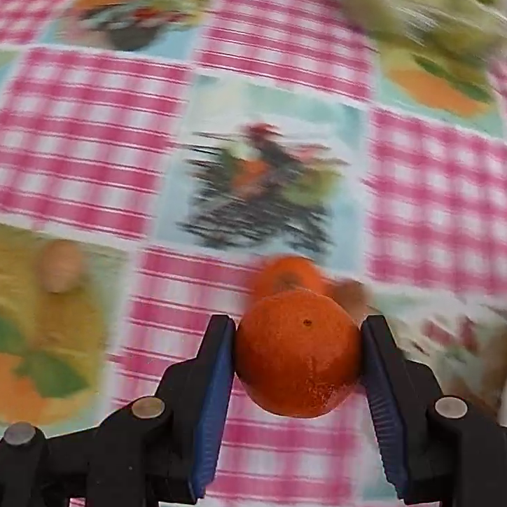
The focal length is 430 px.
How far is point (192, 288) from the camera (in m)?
0.21
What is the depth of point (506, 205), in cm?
28.5
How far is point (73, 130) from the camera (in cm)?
23.3
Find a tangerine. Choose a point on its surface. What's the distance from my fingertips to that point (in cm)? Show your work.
Where the fingertips would meet: at (293, 330), depth ~ 13.1 cm
Tangerine: at (297, 351), depth ~ 10.7 cm
Forward = object depth - fingertip depth = 10.7 - 13.1 = -2.4 cm
Right of the fingertips ~ 0.1 cm
Down from the fingertips ~ -0.1 cm
Distance = sqrt(forward**2 + right**2 + down**2) = sqrt((-2.4)**2 + 0.1**2 + (-0.1)**2) = 2.4 cm
